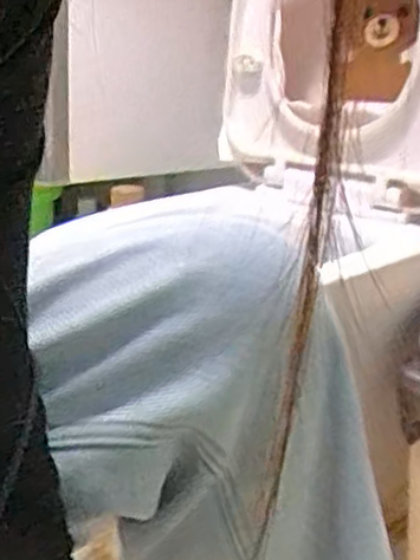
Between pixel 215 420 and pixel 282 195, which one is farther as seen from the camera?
pixel 282 195

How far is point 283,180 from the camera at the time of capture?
40.19 inches

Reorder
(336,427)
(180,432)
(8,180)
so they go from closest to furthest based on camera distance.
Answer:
(8,180) → (180,432) → (336,427)

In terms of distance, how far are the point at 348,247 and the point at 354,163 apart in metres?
0.101

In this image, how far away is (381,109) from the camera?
90.2cm

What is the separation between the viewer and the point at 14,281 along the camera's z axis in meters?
0.307

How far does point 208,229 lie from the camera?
1.382 feet

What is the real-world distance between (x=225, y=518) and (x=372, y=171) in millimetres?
577

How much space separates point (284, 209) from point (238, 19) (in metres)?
0.268

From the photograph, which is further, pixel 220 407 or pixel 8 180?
pixel 220 407

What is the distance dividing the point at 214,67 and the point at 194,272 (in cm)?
96.1

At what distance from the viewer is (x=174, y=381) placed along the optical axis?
0.395 meters

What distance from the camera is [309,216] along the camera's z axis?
992mm

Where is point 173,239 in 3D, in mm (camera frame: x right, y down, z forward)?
(-20, -22, 427)

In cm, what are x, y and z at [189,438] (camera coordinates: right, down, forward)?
(-1.0, 8.2, 40.6)

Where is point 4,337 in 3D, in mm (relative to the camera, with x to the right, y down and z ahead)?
(-81, 22, 310)

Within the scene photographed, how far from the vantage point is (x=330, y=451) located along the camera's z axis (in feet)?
1.529

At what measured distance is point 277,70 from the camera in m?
1.006

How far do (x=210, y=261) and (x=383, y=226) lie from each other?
54.2cm

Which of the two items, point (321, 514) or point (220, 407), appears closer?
point (220, 407)

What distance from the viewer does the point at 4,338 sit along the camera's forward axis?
1.013ft

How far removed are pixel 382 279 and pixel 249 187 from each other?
0.245 metres

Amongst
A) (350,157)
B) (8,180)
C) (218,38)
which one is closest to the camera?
(8,180)
